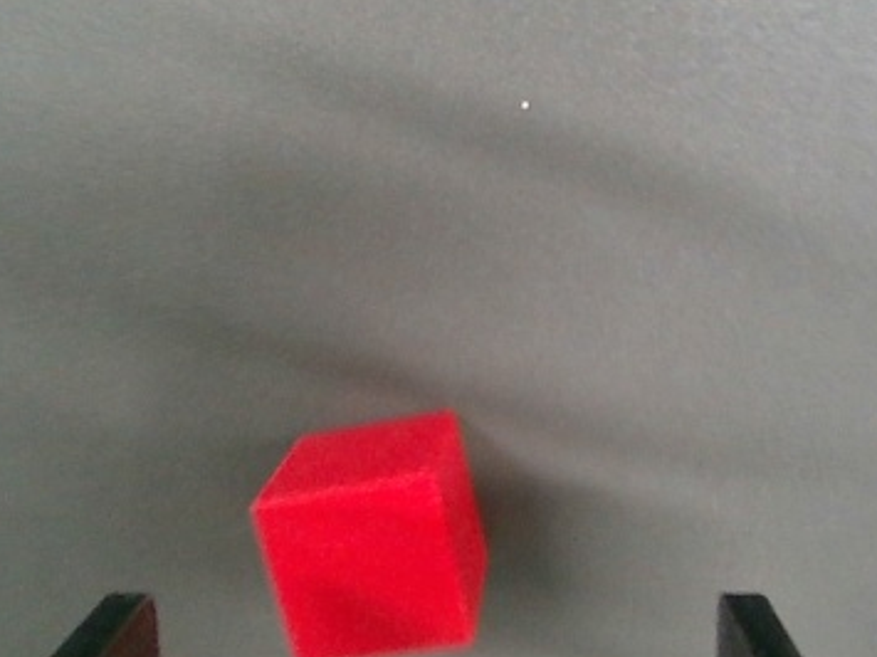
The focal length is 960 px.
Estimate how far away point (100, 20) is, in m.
0.199
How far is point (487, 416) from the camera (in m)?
0.212
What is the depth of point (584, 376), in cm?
21.0
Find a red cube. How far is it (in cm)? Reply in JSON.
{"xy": [366, 522], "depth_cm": 17.2}
